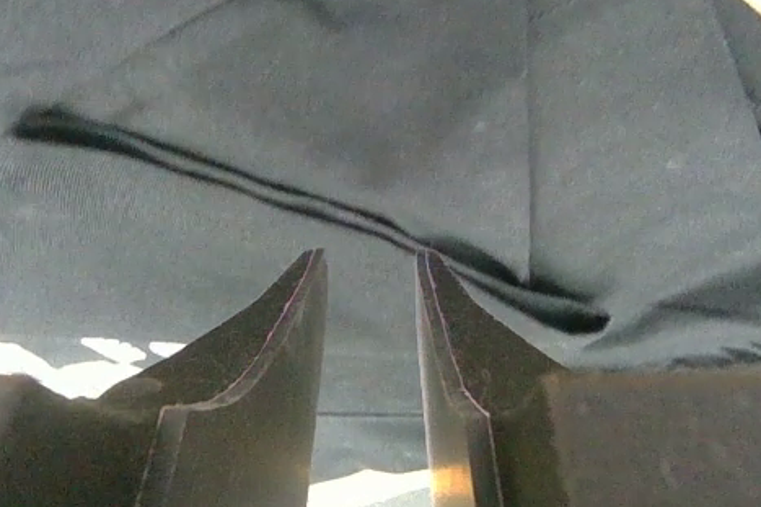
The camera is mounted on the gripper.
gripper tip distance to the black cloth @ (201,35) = 7.0 cm
